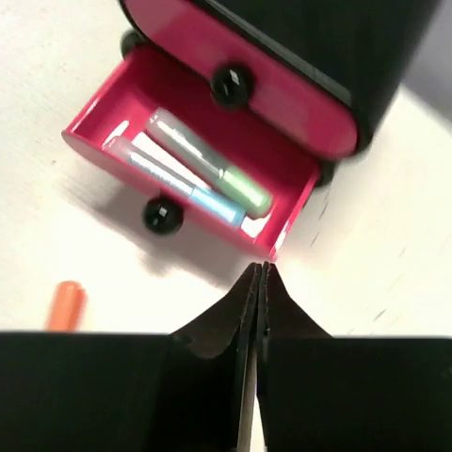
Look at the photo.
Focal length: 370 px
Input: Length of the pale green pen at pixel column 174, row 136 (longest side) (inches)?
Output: 4.6 in
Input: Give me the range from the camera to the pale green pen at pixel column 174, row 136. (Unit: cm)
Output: 29.0 cm
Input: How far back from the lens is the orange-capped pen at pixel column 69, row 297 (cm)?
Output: 29.3 cm
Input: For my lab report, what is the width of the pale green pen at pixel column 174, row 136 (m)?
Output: 0.024 m
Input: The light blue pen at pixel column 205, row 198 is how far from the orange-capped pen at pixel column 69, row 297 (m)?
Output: 0.137 m
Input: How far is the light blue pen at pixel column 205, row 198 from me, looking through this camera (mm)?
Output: 283 mm
